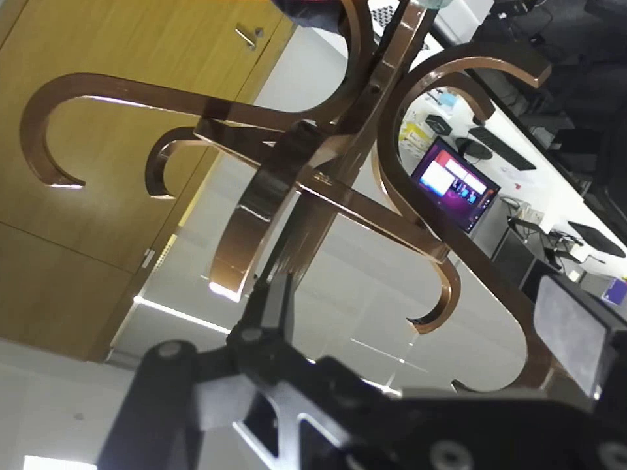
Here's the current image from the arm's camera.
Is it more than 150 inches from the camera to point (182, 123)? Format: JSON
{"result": false}
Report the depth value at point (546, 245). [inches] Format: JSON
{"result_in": 143.6}
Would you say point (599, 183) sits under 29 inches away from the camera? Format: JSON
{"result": false}
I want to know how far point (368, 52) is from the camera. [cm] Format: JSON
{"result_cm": 42.6}
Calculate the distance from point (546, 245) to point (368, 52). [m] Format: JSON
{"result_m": 3.737}
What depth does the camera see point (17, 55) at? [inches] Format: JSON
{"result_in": 74.6}
